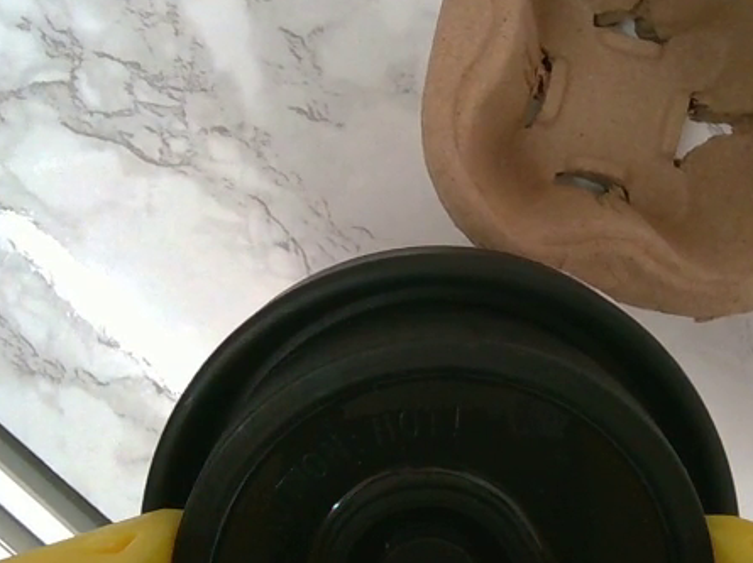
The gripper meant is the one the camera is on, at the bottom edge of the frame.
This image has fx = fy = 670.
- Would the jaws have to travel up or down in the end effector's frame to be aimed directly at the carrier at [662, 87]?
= up
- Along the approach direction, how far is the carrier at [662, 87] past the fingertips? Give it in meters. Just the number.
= 0.131
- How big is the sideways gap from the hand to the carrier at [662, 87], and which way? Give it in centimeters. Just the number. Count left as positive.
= -6.3
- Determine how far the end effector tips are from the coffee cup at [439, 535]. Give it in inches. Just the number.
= 0.7
